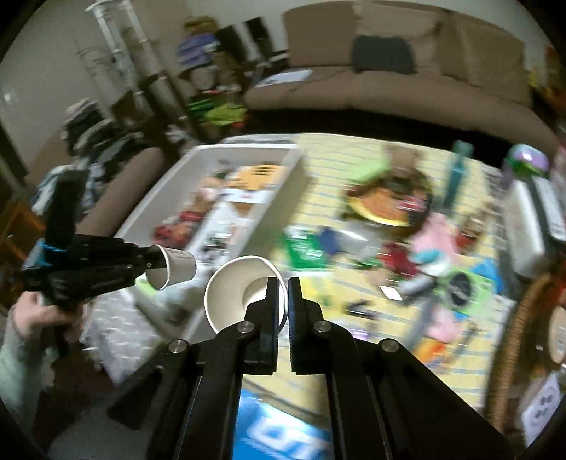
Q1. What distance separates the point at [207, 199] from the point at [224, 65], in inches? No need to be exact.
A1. I get 67 in.

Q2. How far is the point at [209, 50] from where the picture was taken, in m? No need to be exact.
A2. 1.32 m from the camera.

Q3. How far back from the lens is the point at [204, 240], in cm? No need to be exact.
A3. Close to 46 cm.

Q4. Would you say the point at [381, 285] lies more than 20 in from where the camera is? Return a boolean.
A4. False

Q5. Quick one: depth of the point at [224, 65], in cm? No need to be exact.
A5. Close to 147 cm.

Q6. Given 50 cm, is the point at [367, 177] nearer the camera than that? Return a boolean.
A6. True

